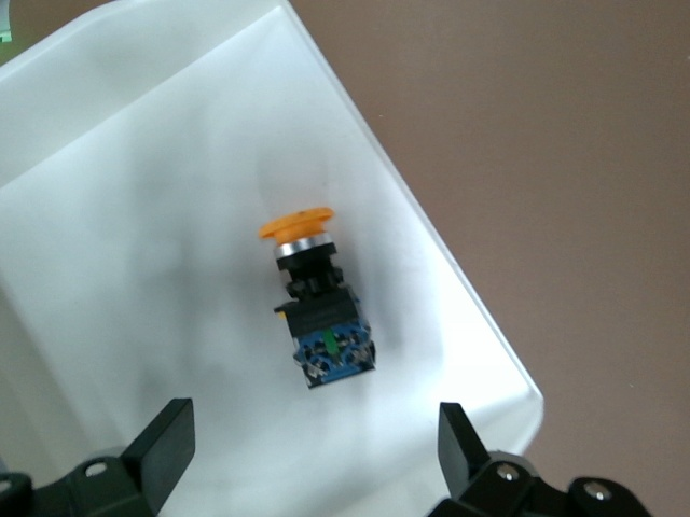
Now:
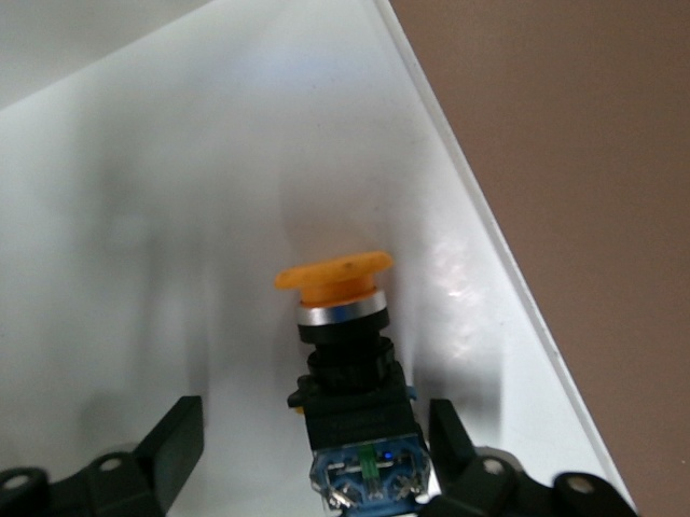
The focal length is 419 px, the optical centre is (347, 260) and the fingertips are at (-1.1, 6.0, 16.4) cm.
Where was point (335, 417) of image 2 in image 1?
[304, 314]
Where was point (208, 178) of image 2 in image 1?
[209, 180]
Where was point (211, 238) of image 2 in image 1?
[217, 221]
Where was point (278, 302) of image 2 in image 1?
[265, 252]
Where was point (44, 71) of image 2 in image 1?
[92, 117]
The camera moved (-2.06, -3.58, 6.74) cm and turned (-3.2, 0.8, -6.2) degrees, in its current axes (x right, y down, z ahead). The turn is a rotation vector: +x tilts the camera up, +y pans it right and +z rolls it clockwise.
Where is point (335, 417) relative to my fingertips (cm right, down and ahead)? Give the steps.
Same point in image 1: (304, 314)
Lens distortion: small
Without the rotation = (304, 314) rotated by (3.2, -0.8, 6.2) degrees = (294, 285)
Shift in y = 285 - 417 = -132 px
Pixels from centre = 285 - 260 = 25 px
Depth = (focal length × move down - pixels from centre × move ahead) / shift = (419 × (-3.58) - 25 × 6.74) / (-132) = (-1500.02 - 168.5) / (-132) = -1668.52 / (-132) = 12.6 cm
Right of the camera = (x - centre x) × depth / focal length = (335 - 347) × 12.6 / 419 = -0.4 cm
Down from the camera = (y - centre y) × depth / focal length = (417 - 260) × 12.6 / 419 = 4.7 cm
From the fingertips = (right, down, depth) - fingertips = (-0.4, 4.7, 12.6) - (-1.1, 6.0, 16.4) = (0.7, -1.3, -3.8) cm
Would closing now pinch that exact spot? maybe
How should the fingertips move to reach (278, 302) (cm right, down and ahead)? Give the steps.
Same point in image 1: (265, 252)
Lens distortion: small
Without the rotation = (265, 252) rotated by (3.2, -0.8, 6.2) degrees = (261, 219)
Shift in y = 219 - 302 = -83 px
Pixels from centre = 219 - 260 = -41 px
Depth = (focal length × move down - pixels from centre × move ahead) / shift = (419 × (-3.58) - (-41) × 6.74) / (-83) = (-1500.02 - (-276.34)) / (-83) = -1223.68 / (-83) = 14.7 cm
Right of the camera = (x - centre x) × depth / focal length = (278 - 347) × 14.7 / 419 = -2.4 cm
Down from the camera = (y - centre y) × depth / focal length = (302 - 260) × 14.7 / 419 = 1.5 cm
From the fingertips = (right, down, depth) - fingertips = (-2.4, 1.5, 14.7) - (-1.1, 6.0, 16.4) = (-1.3, -4.5, -1.7) cm
Would closing now pinch that exact spot? no
